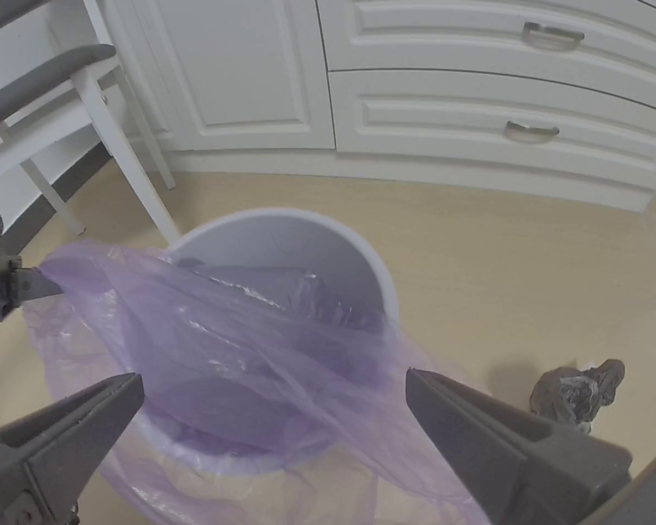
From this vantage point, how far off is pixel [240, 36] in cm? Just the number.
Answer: 43.5
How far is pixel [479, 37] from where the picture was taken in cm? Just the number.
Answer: 36.9
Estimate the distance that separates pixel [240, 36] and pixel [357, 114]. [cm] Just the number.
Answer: 28.0
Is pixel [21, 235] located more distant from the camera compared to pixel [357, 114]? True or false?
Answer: True
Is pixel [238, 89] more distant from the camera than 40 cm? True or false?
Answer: True
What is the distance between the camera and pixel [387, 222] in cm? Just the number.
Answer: 58.7
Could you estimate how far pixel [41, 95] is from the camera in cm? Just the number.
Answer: 19.0
